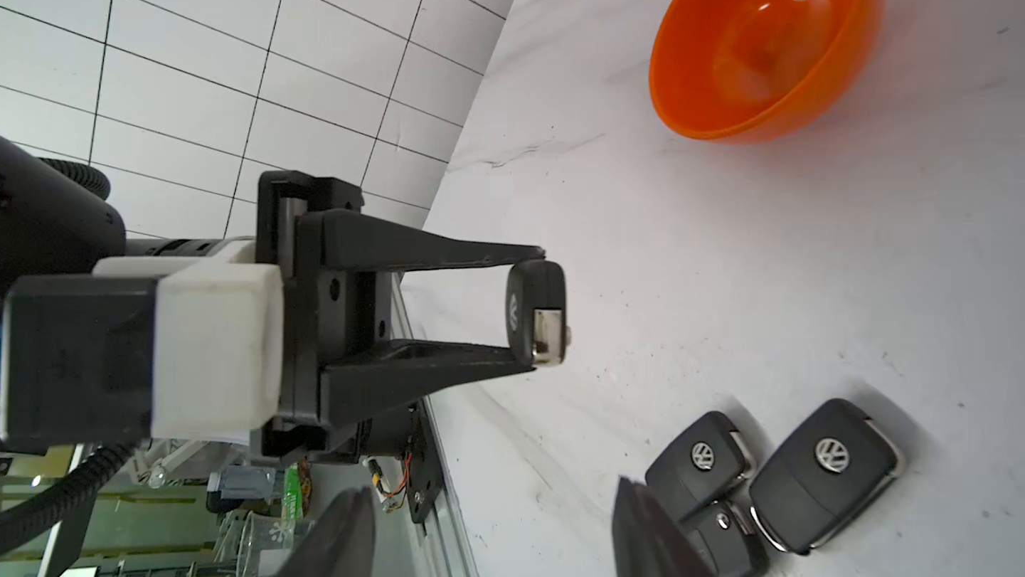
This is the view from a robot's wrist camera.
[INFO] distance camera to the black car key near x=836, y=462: 20 centimeters
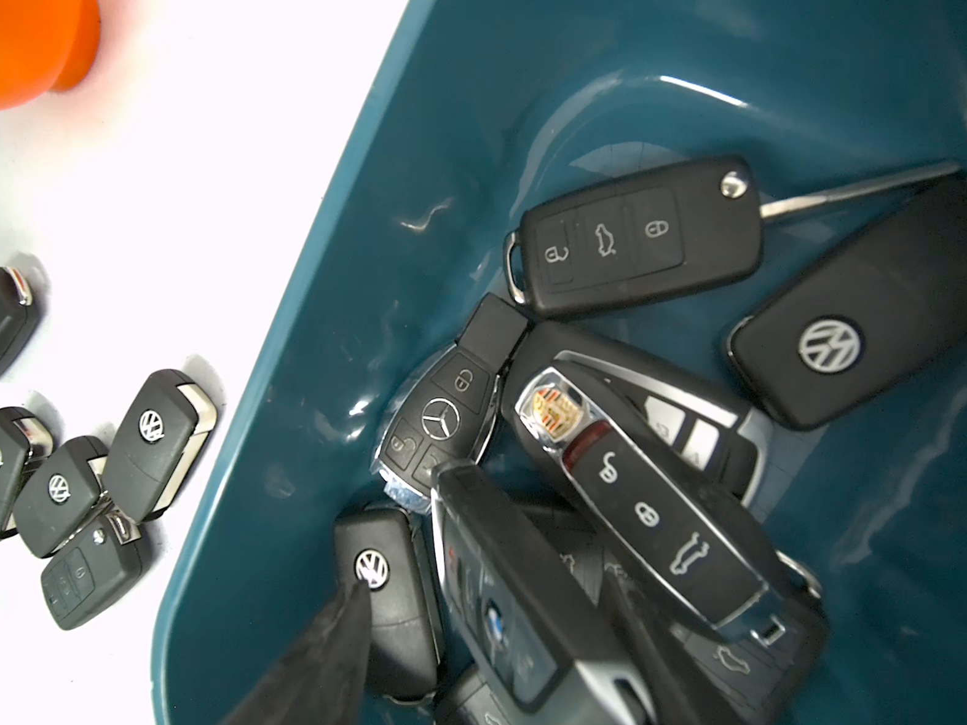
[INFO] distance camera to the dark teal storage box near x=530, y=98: 13 centimeters
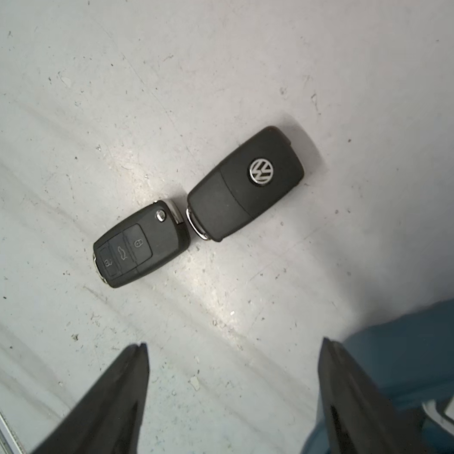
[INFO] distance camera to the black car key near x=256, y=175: 15 centimeters
